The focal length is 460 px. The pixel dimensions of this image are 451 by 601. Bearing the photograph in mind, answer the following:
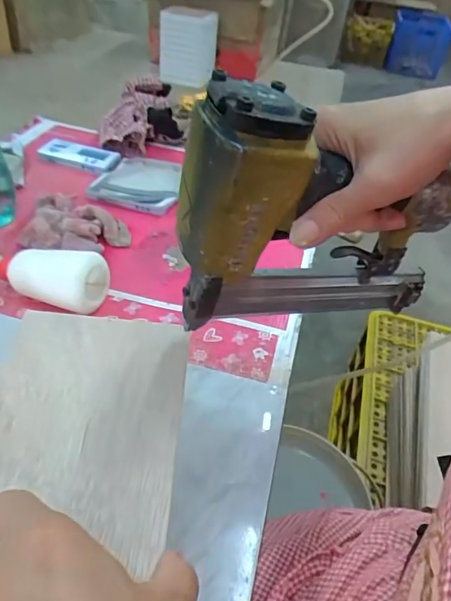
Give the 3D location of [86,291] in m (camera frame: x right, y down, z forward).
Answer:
(-0.142, -0.010, 0.469)

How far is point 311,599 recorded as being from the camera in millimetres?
323

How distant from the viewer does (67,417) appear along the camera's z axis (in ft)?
0.924

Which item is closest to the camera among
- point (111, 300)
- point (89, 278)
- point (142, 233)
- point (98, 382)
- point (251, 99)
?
point (251, 99)

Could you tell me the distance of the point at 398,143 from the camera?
256mm

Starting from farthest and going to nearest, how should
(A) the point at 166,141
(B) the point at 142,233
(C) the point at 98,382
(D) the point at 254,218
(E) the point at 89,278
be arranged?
(A) the point at 166,141 → (B) the point at 142,233 → (E) the point at 89,278 → (C) the point at 98,382 → (D) the point at 254,218

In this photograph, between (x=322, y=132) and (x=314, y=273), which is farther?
(x=314, y=273)

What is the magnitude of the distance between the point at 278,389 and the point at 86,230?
0.317 meters

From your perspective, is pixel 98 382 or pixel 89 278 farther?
pixel 89 278

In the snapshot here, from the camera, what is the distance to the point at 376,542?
13.27 inches

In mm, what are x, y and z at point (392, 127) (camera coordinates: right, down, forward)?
(95, -98, 260)

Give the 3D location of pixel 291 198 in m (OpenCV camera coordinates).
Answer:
(0.036, -0.056, 0.251)

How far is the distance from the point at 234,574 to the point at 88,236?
1.357 ft

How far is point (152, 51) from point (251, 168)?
1181 mm

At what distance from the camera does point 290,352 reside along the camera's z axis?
1.569 feet

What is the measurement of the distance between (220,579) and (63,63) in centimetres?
119.0

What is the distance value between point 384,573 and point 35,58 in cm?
124.4

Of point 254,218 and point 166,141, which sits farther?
point 166,141

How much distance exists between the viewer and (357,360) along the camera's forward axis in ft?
3.658

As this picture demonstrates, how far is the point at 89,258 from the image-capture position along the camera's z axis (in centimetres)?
48.7

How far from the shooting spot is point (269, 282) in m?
0.330

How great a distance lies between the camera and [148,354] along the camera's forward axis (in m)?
0.325

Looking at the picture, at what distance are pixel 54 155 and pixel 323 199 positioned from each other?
0.623 metres
